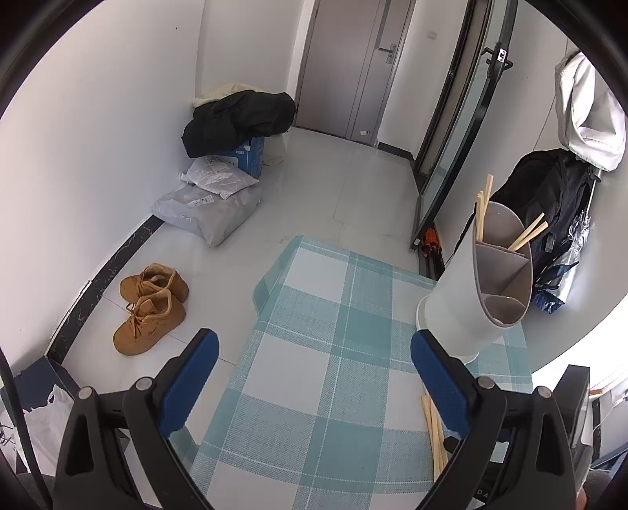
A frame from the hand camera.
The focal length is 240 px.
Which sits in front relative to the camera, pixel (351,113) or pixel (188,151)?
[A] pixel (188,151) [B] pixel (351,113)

[A]

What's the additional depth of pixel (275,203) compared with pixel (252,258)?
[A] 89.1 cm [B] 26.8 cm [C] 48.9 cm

[B]

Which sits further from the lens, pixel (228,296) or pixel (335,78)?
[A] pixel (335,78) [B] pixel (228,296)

[A]

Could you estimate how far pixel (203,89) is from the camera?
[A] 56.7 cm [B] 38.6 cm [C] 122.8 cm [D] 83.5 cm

[D]

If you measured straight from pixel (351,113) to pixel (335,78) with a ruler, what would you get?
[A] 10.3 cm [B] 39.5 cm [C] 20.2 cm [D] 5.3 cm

[B]

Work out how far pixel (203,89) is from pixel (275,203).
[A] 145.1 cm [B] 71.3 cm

[B]

